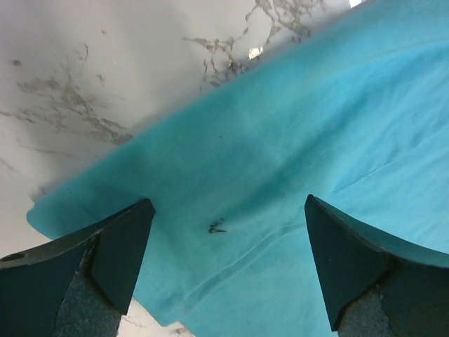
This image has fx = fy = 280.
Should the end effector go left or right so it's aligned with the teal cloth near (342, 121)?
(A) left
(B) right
(B) right
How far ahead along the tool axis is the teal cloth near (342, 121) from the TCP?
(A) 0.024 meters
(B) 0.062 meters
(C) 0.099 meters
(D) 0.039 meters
(D) 0.039 meters
